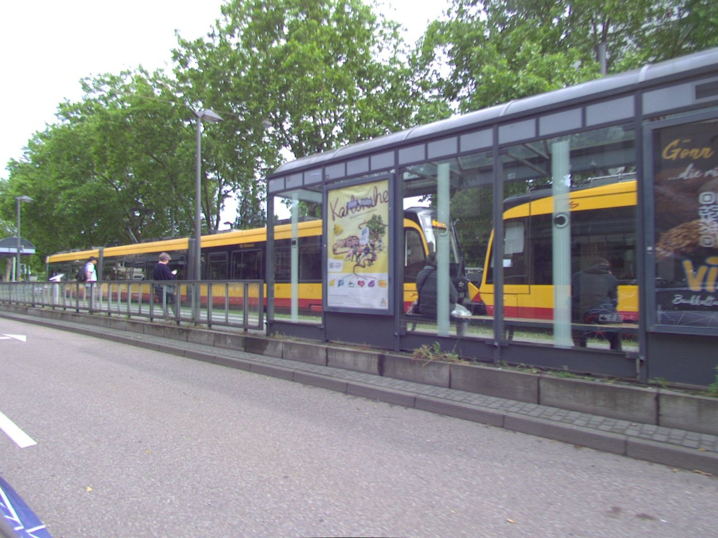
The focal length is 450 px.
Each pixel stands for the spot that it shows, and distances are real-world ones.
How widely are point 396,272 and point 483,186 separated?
2.21m

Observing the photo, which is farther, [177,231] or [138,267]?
[177,231]

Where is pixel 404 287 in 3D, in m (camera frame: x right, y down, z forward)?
(0.60, 0.23, 5.89)

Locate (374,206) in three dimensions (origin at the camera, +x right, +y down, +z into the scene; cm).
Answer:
(21, -84, 615)

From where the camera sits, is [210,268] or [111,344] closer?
[111,344]

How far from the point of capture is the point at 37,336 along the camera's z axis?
40.1 feet

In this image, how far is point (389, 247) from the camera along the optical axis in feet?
19.5

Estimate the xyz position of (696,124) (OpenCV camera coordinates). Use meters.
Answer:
(2.88, -1.20, 3.85)

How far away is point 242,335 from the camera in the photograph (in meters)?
7.95

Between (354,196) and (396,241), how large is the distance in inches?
38.1

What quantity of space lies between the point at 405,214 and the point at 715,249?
3327mm

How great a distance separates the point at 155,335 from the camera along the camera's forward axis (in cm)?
977

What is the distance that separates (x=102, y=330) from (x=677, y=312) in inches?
493

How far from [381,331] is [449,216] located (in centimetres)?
175

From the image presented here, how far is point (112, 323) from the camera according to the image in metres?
11.4

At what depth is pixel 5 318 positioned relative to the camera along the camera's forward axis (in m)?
17.3

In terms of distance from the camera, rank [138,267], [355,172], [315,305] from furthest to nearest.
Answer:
[138,267] → [315,305] → [355,172]

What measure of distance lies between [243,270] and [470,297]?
13420mm

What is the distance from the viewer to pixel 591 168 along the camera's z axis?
5.99 meters

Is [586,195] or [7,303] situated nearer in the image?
[586,195]

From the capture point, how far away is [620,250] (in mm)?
4242

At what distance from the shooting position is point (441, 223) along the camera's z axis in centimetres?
549

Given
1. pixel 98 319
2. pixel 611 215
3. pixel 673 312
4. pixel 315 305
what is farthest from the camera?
pixel 315 305
